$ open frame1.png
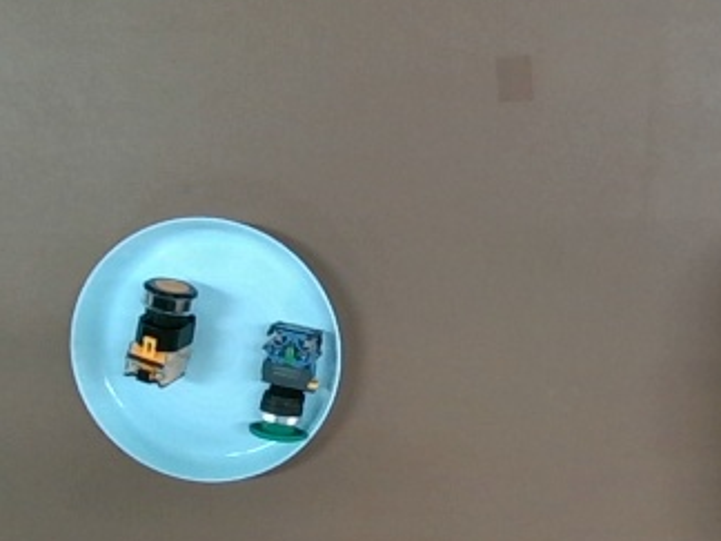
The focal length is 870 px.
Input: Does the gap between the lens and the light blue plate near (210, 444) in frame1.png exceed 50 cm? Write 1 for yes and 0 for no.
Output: 1
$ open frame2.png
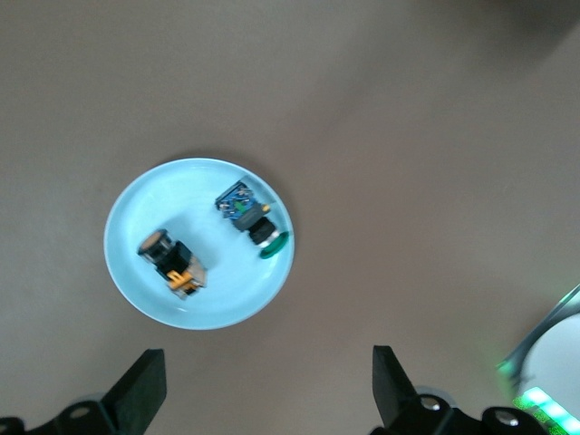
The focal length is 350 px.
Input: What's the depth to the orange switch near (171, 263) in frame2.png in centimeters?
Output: 33.3 cm
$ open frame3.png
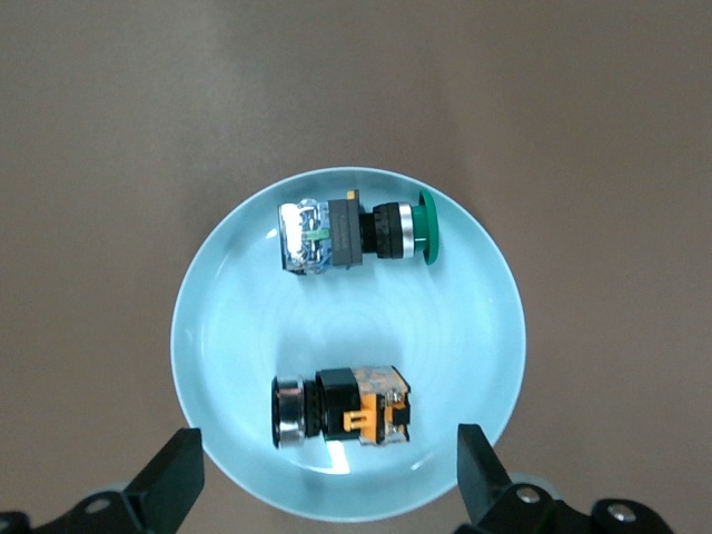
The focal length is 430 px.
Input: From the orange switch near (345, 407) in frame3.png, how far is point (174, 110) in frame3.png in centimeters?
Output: 18.3 cm
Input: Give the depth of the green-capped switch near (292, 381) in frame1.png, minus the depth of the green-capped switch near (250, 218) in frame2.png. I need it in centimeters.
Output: 25.2 cm
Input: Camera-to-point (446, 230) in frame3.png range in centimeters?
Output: 23.5 cm
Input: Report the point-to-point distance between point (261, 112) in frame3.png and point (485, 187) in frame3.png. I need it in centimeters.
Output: 13.2 cm
